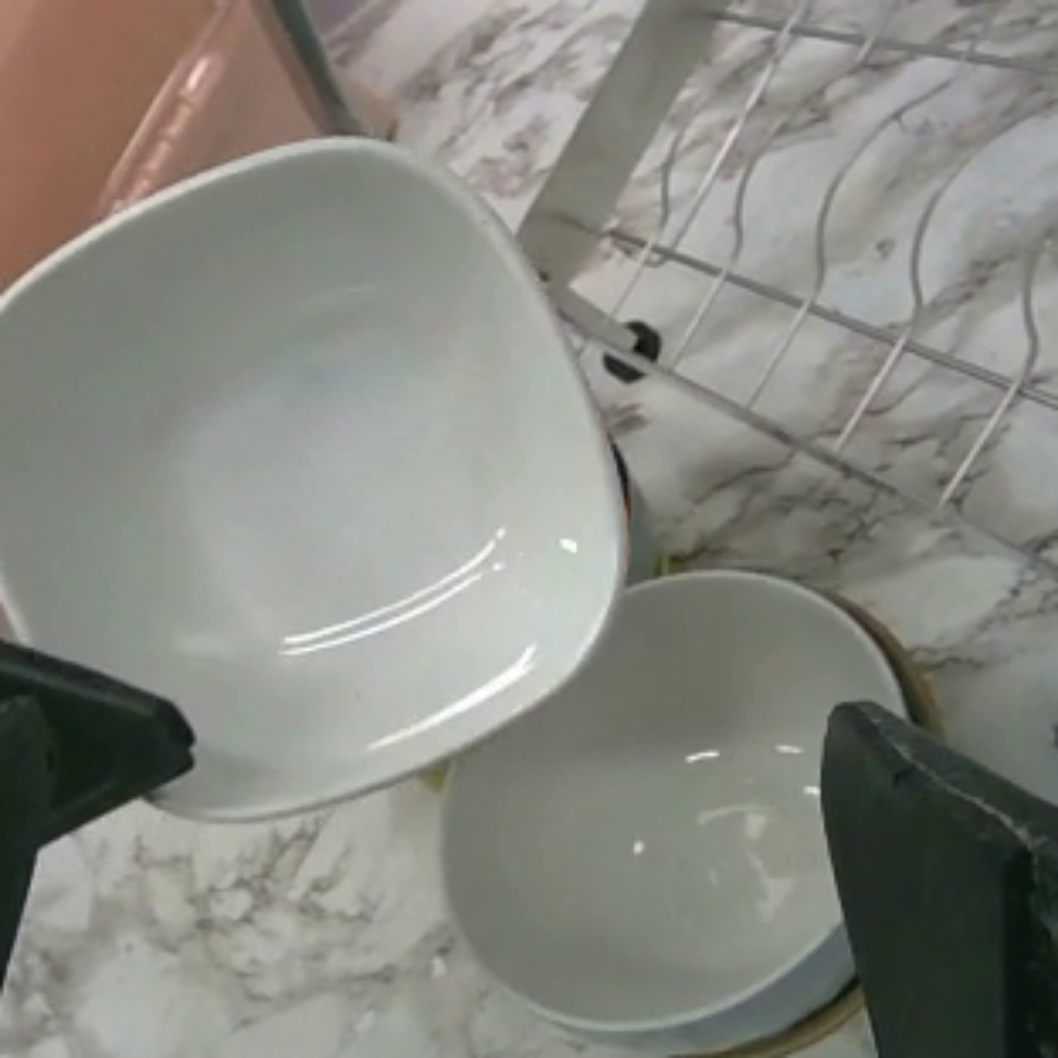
How wide should I open the fingers to get around the white bowl located at 283,452 in metres?

0.10 metres

From this vantage point, how far off is the white bowl located at 283,452 in metres?

0.23 metres

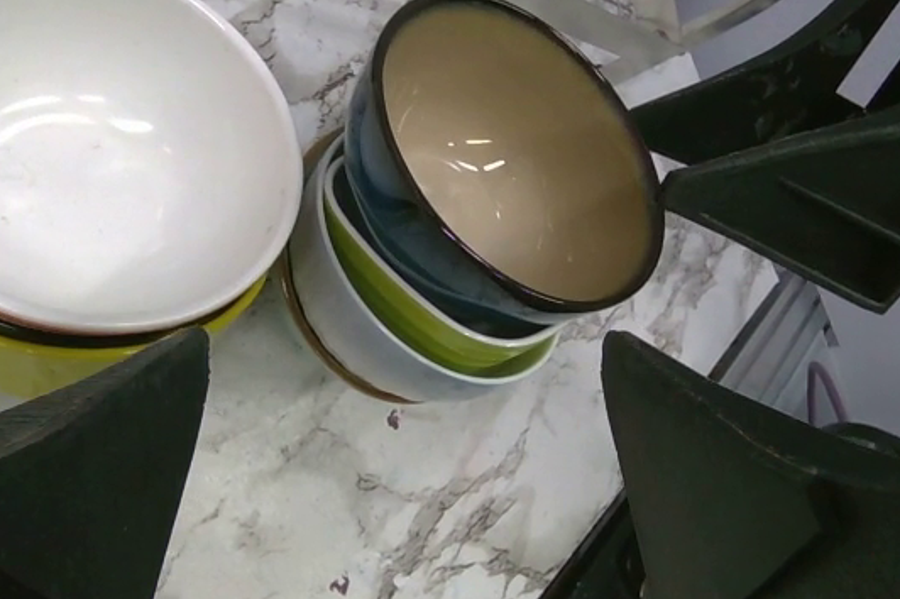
How wide should I open the fingers to get around the dark blue bowl located at 415,237 in metres?

0.11 metres

From this vantage point, how far off is the yellow bowl located at 16,368 in metres?

0.18 metres

